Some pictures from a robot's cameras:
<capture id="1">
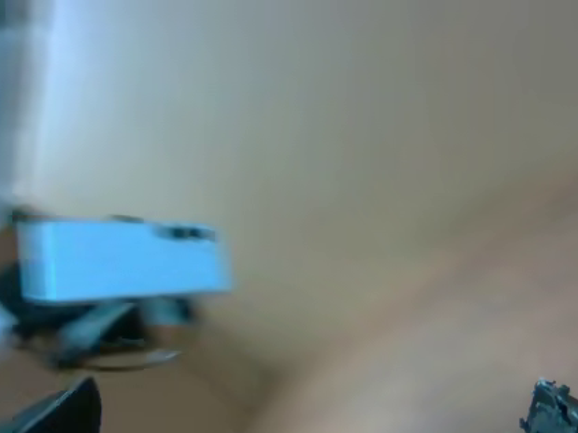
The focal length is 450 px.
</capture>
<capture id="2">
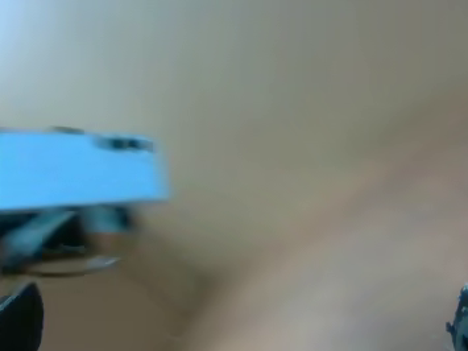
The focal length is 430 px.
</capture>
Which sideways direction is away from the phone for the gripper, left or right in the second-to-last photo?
right
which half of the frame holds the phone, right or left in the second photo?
left
